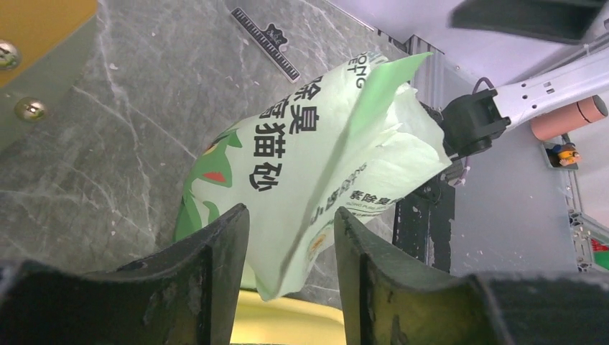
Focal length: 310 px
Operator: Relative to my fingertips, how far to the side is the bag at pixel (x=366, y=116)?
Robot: My estimate is 3.8 centimeters right.
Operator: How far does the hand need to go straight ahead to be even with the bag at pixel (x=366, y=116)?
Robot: About 4.4 centimeters.
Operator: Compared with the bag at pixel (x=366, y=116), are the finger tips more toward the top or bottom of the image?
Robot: The finger tips are closer to the bottom edge than the bag at pixel (x=366, y=116).
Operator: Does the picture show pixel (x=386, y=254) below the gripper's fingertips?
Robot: Yes.
